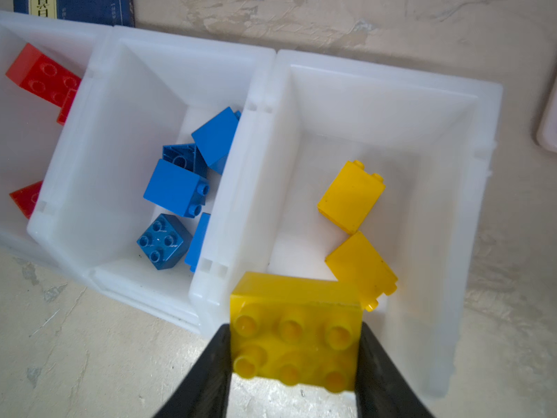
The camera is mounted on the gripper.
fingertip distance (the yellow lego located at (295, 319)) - 2.1 centimetres
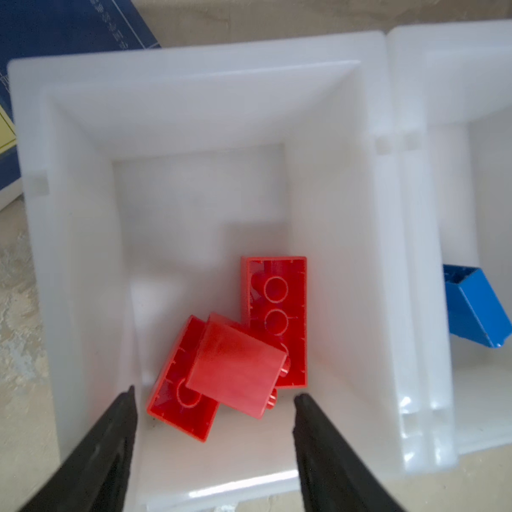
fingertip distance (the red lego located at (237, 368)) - 3.5 centimetres
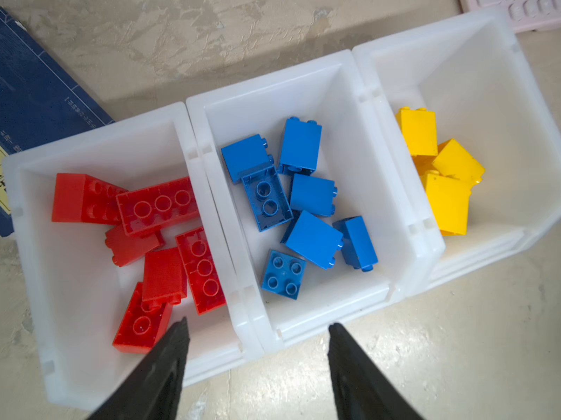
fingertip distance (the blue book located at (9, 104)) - 29.5 centimetres
